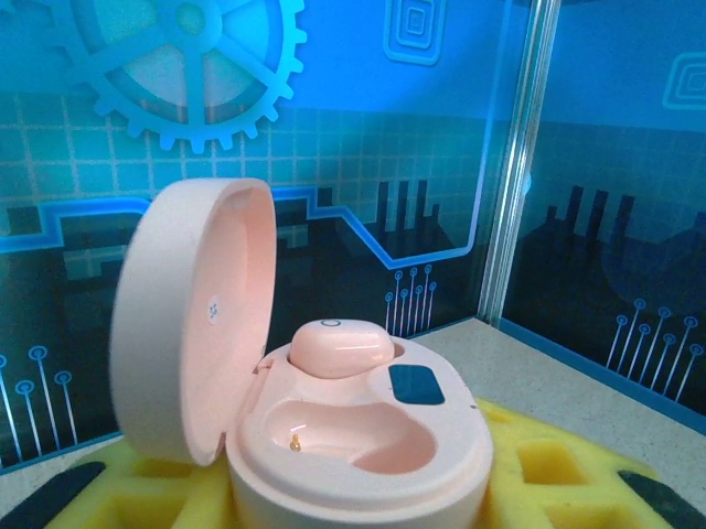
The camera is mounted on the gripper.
Question: Does the gap between the lens and pixel (137,208) exceed 370 mm? Return a boolean.
Answer: True

Question: Estimate depth: pixel (106,240). No need to be exact.
Answer: 489 mm

Question: From this vantage point, how far off is pixel (617,323)? No need to be exact.
Answer: 743 mm

Question: Pixel (560,109) — depth? No need to be exact.
Answer: 767 mm

Question: Determine whether pixel (66,15) is located at a distance greater than 650 mm from the camera. Return a boolean.
Answer: False

